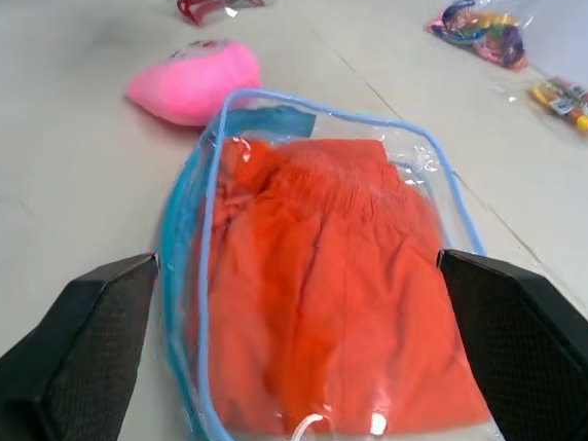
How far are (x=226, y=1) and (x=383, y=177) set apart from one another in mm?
339

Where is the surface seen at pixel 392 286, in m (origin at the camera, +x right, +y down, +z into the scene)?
(0.057, 0.038, 0.235)

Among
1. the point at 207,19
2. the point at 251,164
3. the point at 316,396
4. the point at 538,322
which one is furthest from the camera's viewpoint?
the point at 207,19

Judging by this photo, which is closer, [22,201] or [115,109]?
[22,201]

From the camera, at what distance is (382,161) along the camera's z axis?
12.28 inches

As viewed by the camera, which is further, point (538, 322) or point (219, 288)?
point (219, 288)

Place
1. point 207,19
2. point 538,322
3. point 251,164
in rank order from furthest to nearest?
1. point 207,19
2. point 251,164
3. point 538,322

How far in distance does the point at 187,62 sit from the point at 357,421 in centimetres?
25.7

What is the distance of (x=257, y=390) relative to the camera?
18.5cm

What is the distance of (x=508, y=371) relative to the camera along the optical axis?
0.239ft

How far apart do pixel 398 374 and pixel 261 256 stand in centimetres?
9.5

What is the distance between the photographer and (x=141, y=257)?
0.311 ft

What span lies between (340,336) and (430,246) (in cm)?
10.6

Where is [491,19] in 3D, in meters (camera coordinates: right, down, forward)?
(0.310, -0.316, 0.642)

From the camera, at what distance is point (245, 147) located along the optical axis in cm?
27.5

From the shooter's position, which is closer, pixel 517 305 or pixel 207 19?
pixel 517 305

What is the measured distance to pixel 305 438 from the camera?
0.18 m

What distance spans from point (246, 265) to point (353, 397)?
0.281 ft

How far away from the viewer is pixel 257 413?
180 millimetres

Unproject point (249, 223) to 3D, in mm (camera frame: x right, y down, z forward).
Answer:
(-26, 2, 236)

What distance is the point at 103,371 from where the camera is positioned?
0.07 meters

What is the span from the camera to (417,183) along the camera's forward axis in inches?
13.77

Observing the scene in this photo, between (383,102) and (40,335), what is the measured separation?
0.43m
